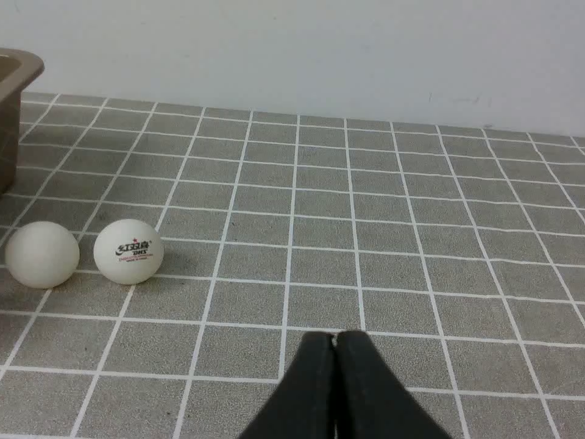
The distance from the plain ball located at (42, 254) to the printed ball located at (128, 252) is 0.047 m.
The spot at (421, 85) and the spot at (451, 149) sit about 0.074 m from each other.
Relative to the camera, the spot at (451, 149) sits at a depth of 0.530 m.
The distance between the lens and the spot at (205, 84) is 0.562 m.
